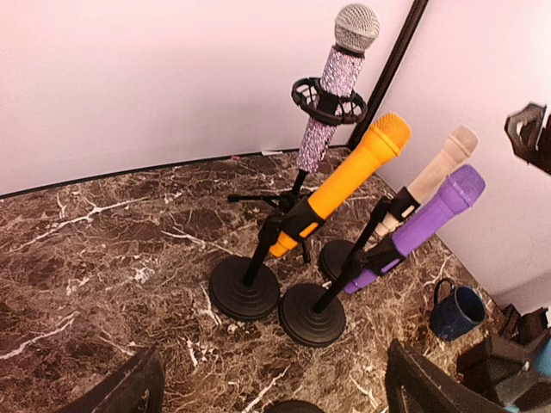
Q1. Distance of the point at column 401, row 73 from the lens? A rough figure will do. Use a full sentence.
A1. The range from the camera to the point at column 401, row 73 is 77 cm.

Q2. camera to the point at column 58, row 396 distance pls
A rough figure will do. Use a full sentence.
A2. The point at column 58, row 396 is at a depth of 25 cm.

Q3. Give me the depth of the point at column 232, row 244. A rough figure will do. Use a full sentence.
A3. The point at column 232, row 244 is at a depth of 51 cm.

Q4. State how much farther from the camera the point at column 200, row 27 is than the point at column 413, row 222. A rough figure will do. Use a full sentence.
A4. Along the depth axis, the point at column 200, row 27 lies beyond the point at column 413, row 222 by 13 cm.

